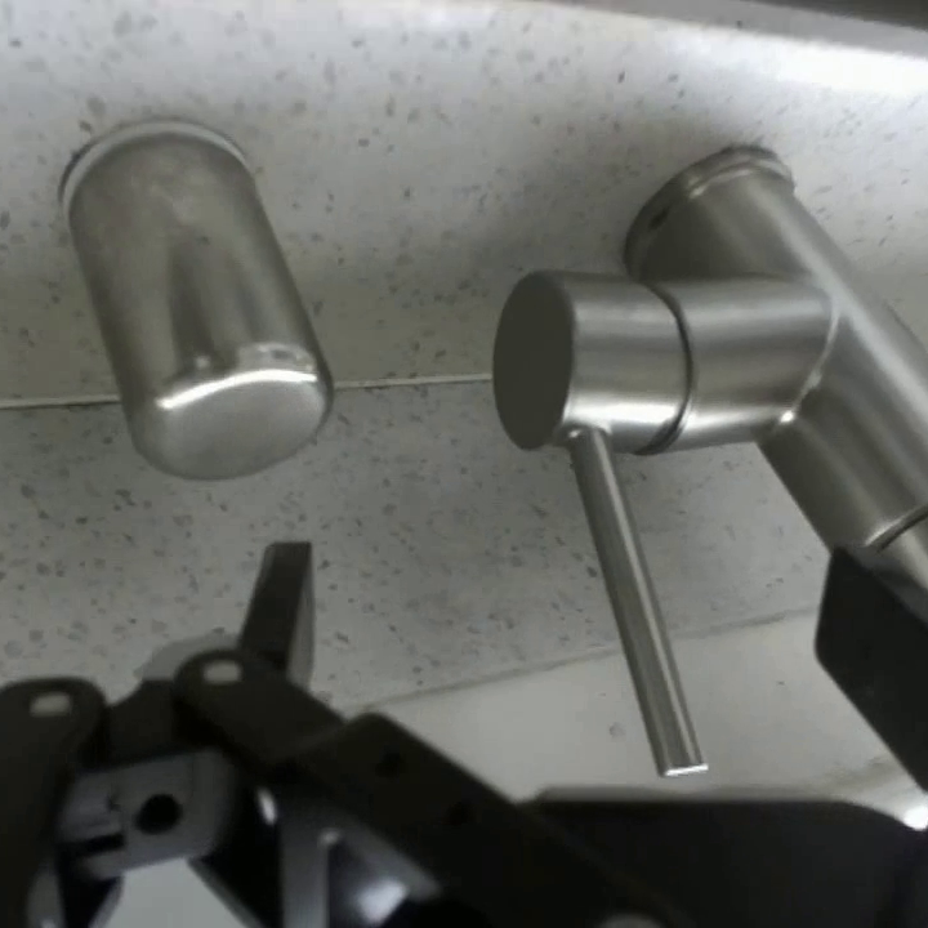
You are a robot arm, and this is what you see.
(1) gripper aperture needed for the steel cylinder located at (193, 297)? Answer in inches. Number only.
Solution: 1.5
(2) Please tell me whether the faucet located at (870, 388) or the steel cylinder located at (193, 297) is farther from the camera.
Solution: faucet
(3) In the actual world, the faucet located at (870, 388) is how far from the lever located at (636, 603)? Answer in inches. Number only.
Solution: 3.4
(4) i need the depth for the lever located at (636, 603)
Answer in inches. Number only.
Solution: 7.9
(5) Quick question, how long is the steel cylinder located at (193, 297)? Answer in inches. Number only.
Solution: 3.1
